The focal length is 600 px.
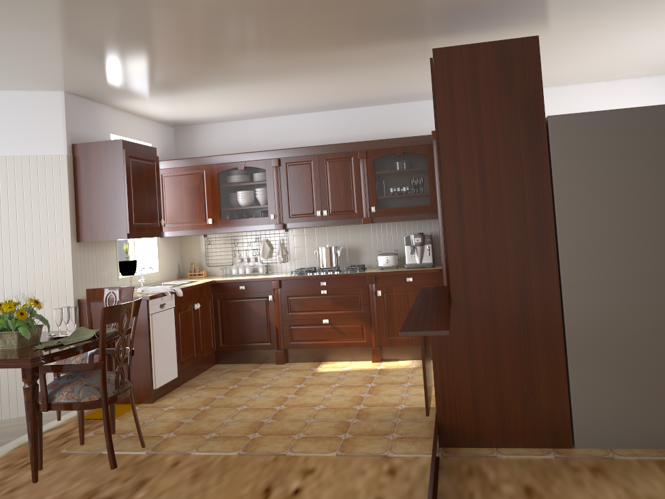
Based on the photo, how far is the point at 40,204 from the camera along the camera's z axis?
457 cm

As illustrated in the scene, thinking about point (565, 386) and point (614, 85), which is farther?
point (614, 85)

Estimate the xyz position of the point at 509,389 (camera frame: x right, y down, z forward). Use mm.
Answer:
(943, 744, 3279)

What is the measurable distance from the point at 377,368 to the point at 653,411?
2481 millimetres

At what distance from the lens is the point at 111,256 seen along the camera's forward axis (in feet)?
17.1

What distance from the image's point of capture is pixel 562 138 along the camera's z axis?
3161mm

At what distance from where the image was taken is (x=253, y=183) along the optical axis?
5.84m

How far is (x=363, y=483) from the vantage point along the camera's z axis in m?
3.00

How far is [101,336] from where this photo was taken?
2.81 metres

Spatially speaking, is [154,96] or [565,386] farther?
[154,96]

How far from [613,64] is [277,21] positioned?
310 cm

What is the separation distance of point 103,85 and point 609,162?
3590mm

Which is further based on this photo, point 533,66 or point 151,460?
point 151,460

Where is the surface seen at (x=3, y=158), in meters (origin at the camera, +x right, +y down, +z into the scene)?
(-2.48, -0.69, 4.48)

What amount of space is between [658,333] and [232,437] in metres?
2.47

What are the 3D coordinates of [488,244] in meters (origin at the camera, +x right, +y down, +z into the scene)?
(0.84, -0.03, 3.26)

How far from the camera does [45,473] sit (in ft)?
11.2

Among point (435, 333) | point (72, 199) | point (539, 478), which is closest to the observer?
point (435, 333)

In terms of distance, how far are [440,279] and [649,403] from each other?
7.89 ft

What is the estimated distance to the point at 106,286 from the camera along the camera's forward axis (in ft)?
16.8

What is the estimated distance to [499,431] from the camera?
330cm

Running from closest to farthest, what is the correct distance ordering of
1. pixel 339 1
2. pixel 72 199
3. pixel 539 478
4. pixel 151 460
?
pixel 539 478 < pixel 339 1 < pixel 151 460 < pixel 72 199

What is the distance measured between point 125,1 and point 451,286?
2.26 m
